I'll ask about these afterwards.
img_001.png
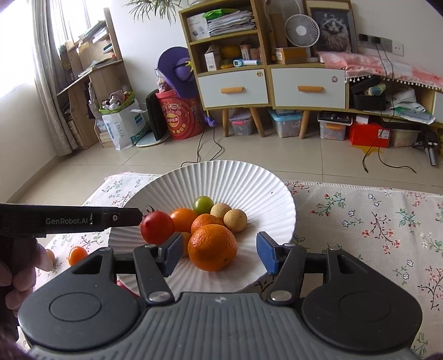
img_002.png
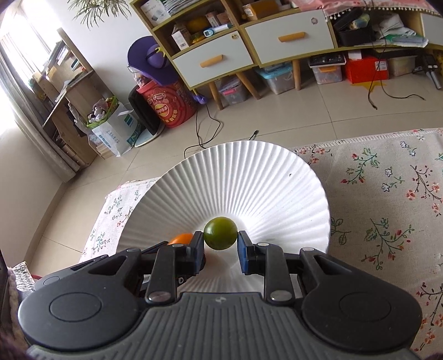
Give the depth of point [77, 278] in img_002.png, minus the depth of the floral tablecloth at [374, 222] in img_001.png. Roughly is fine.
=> -136 mm
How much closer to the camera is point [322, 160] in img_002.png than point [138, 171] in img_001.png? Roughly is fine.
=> 903 mm
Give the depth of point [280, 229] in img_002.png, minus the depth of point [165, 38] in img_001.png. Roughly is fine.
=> -882 mm
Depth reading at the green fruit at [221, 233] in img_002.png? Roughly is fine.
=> 129 mm
